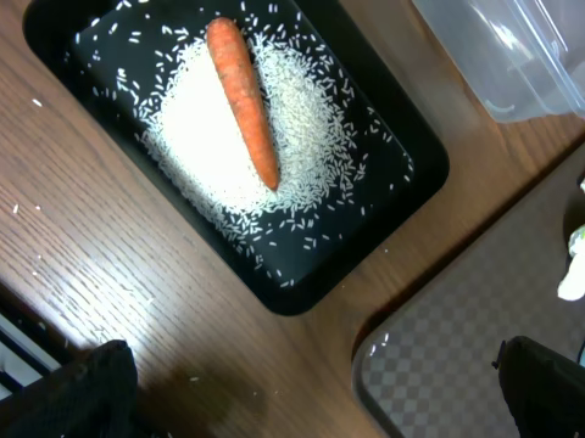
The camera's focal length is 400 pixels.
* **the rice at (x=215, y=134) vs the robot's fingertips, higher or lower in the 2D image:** higher
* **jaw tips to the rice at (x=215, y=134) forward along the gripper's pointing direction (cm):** 23
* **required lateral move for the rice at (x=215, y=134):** left
